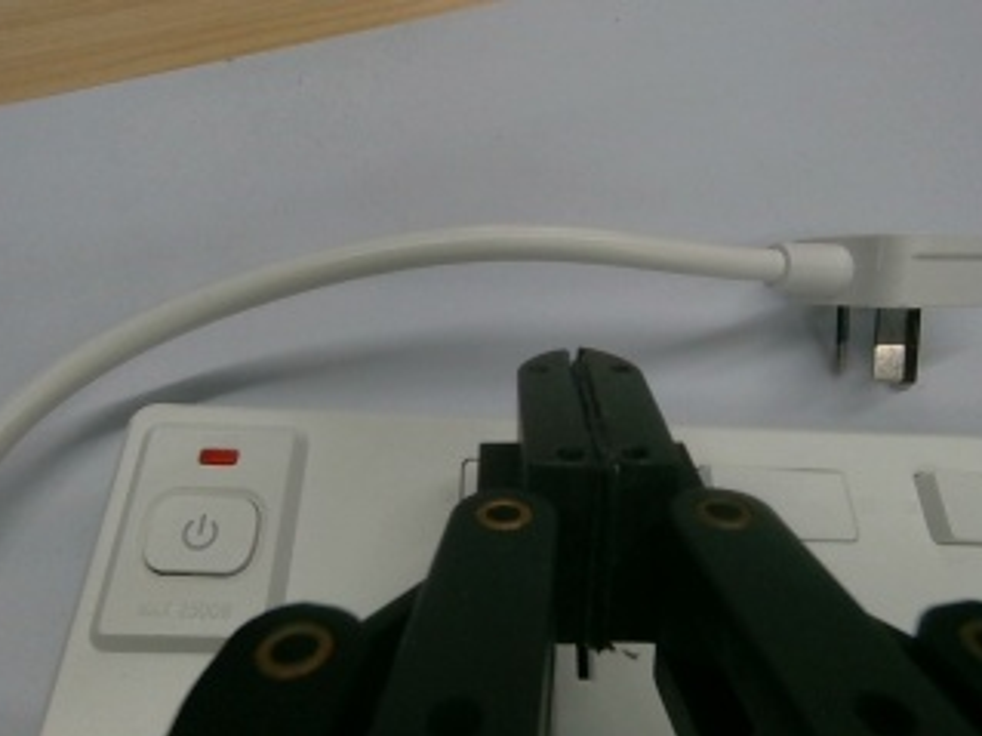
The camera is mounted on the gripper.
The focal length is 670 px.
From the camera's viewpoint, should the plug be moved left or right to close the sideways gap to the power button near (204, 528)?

Left

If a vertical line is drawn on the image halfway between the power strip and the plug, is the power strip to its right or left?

Left

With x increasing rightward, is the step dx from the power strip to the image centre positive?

Yes

